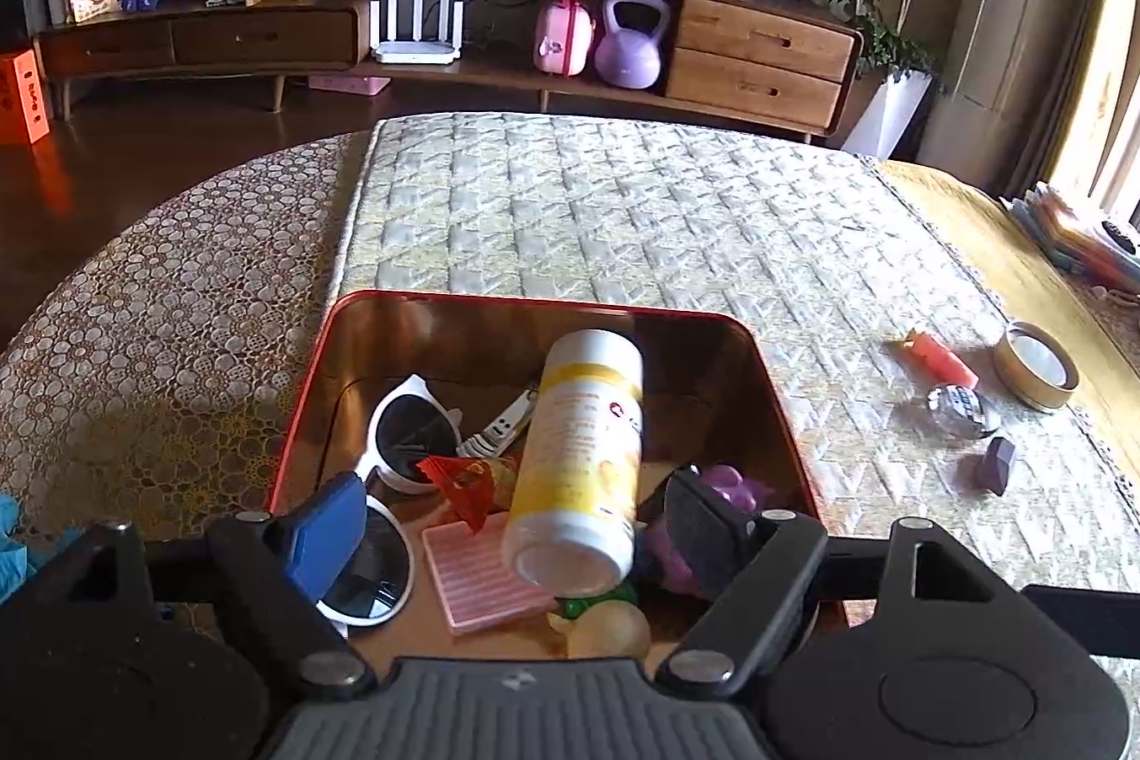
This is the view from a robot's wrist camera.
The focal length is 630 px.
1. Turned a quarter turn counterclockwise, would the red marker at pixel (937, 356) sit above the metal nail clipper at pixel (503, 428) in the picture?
Yes.
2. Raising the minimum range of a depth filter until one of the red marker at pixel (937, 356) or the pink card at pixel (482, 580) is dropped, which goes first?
The pink card.
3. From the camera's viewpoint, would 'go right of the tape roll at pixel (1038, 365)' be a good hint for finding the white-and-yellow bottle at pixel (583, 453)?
No.
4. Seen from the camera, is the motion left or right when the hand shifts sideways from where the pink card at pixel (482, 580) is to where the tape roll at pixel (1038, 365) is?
Right.
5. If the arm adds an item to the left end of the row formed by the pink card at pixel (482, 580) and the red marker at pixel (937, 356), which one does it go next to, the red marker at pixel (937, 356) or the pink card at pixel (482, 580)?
The pink card.
